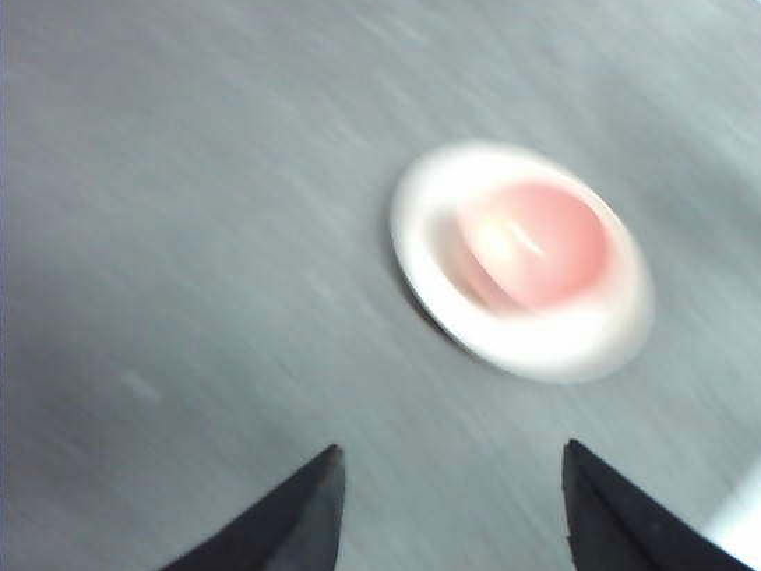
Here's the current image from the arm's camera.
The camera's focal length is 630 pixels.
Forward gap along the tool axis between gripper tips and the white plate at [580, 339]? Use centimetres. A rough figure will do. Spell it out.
thirty-four centimetres
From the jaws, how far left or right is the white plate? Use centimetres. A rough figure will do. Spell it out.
right: nine centimetres
